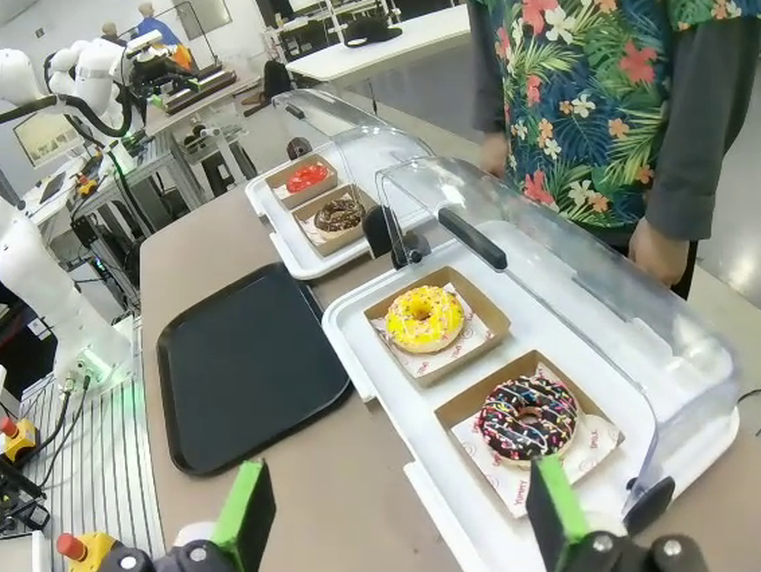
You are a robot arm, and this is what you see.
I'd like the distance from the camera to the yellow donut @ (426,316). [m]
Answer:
0.587 meters
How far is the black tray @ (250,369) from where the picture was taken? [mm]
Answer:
649 millimeters
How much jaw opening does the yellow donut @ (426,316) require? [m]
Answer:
0.092 meters
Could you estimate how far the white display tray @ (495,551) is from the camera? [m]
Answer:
0.382 meters
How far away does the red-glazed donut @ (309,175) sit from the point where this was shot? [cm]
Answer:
94.6 centimeters
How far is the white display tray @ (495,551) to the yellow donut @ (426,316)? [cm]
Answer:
29.3 centimeters
